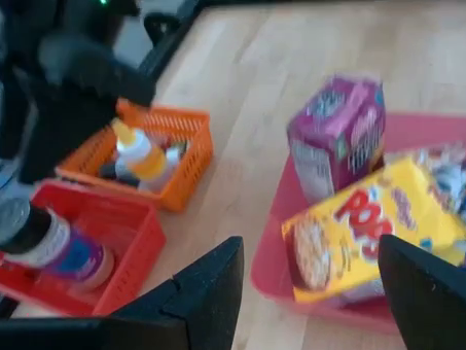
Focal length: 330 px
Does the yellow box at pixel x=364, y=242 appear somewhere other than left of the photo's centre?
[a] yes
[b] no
[a] yes
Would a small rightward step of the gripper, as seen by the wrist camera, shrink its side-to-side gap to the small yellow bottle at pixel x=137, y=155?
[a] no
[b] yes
[a] no
